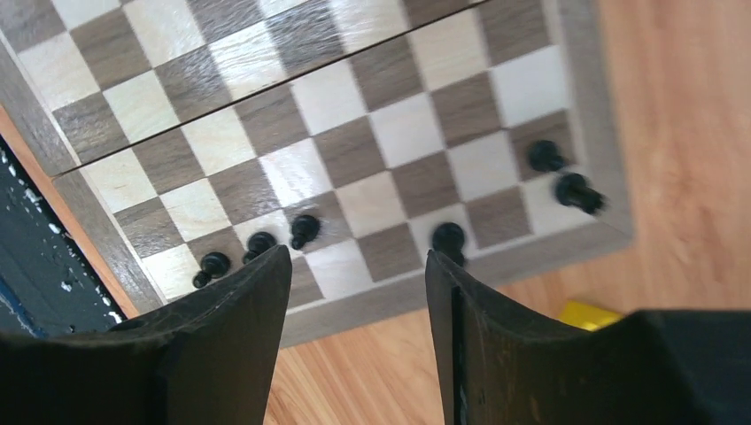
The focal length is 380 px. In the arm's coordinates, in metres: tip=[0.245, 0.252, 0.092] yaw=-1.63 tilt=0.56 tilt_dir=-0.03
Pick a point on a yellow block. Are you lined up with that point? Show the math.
Yellow block: at (585, 316)
Where the gripper would land: (363, 210)
Gap right in the image ≈ 0.134 m
Gap up in the image ≈ -0.070 m
Image right, in the arm's axes = (cos(yaw), sin(yaw)) = (cos(-1.63), sin(-1.63)) = (-0.059, -0.998)
Image up, in the arm's axes = (-sin(yaw), cos(yaw)) = (0.998, -0.059)
Move = gap right × image right + gap up × image up = 0.134 × (-0.059, -0.998) + (-0.070) × (0.998, -0.059) = (-0.078, -0.130) m
Goal = tip + move = (0.245, 0.252) + (-0.078, -0.130) = (0.167, 0.122) m
Distance to move = √((-0.078)² + (-0.130)²) = 0.152 m
Lined up (within 0.02 m)? 0.152 ≥ 0.02, so no
